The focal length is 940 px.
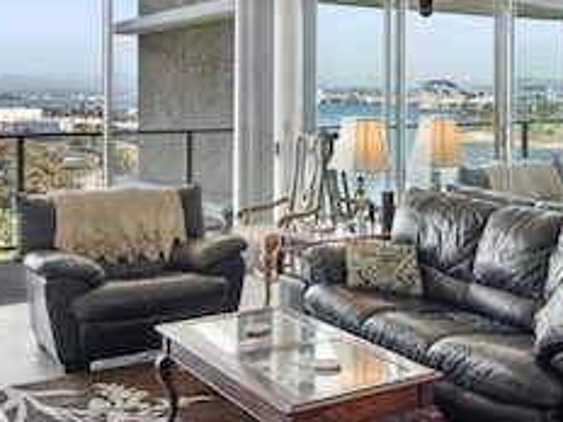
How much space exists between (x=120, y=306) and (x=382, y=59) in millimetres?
2631

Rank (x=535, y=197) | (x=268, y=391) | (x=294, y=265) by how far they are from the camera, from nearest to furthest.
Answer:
1. (x=268, y=391)
2. (x=535, y=197)
3. (x=294, y=265)

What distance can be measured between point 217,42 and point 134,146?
1140mm

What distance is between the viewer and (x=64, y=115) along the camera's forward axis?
24.5 ft

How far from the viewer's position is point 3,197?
757 centimetres

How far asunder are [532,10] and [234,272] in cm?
233

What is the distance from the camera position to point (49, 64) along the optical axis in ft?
24.0

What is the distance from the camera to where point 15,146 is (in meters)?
7.51

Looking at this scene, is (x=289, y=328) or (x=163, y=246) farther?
(x=163, y=246)

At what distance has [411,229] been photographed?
530 cm

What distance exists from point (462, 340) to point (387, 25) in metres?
3.18

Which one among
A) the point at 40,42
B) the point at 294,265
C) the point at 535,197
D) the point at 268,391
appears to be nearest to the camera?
the point at 268,391

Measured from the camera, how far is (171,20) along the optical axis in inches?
304

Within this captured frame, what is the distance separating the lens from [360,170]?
578cm

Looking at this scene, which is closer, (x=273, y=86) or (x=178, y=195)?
(x=178, y=195)

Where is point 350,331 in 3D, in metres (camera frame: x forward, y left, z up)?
(4.53, -0.34, -0.58)

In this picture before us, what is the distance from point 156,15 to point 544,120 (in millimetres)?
3685

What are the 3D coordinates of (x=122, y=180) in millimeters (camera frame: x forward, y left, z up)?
(7430, 1176, 224)

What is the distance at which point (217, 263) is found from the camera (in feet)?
18.7

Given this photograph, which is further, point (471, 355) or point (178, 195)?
point (178, 195)

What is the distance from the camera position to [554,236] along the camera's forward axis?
14.3 feet

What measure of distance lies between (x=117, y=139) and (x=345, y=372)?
4432 mm

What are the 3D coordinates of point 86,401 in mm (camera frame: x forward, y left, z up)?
(4584, 898, -901)
